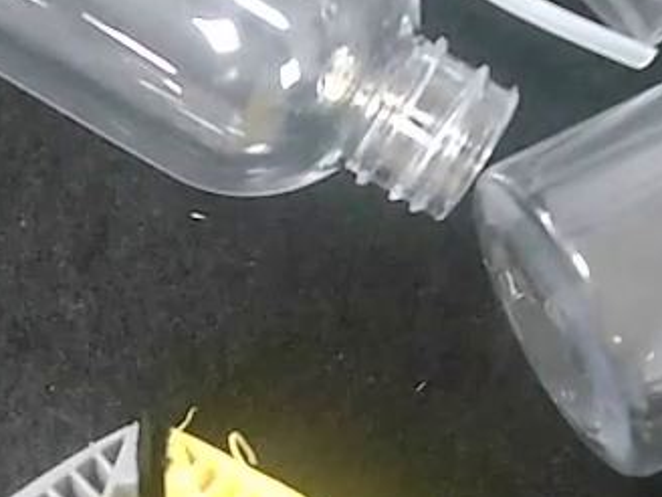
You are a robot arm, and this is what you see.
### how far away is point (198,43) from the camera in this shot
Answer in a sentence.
The depth is 12.5 cm.

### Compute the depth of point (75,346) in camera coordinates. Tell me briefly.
Roughly 14.5 cm.

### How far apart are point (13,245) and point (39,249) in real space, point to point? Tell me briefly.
roughly 0.4 cm

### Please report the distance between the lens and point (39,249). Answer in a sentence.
Its depth is about 14.7 cm.

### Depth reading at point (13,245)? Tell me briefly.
Estimated at 14.7 cm.

